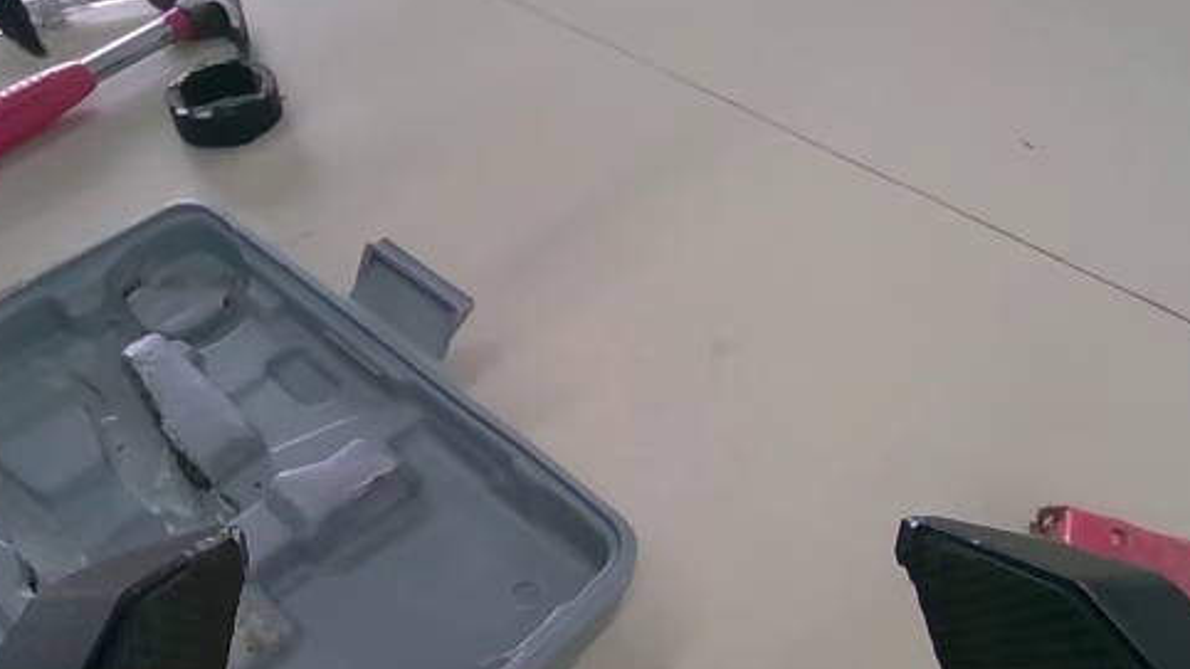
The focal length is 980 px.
Prompt: Give me the width of the black tape roll, please. Measure in mm.
Response: 42 mm

Prompt: Can you tell how far the black tape roll is from the camera? Measure in mm.
Response: 380 mm

